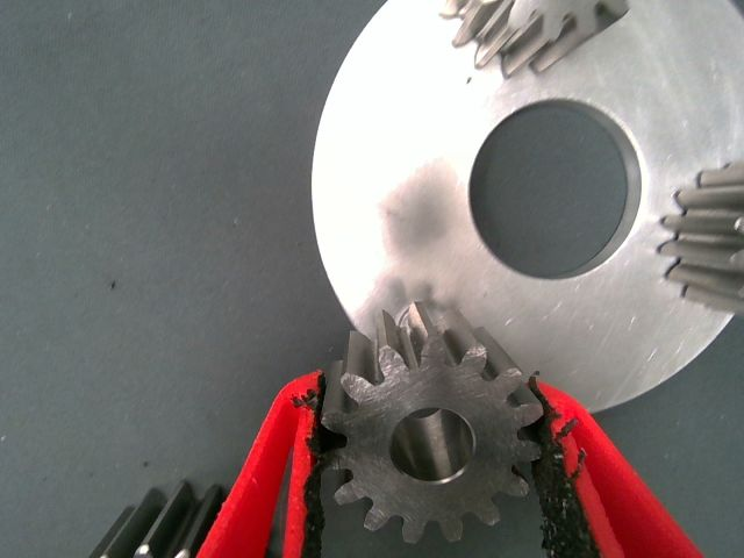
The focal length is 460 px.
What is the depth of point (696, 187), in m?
0.13
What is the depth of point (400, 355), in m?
0.08
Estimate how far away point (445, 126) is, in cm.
12.5
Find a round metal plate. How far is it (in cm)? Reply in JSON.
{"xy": [606, 331], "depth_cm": 13.7}
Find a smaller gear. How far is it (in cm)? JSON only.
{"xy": [430, 403], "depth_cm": 8.1}
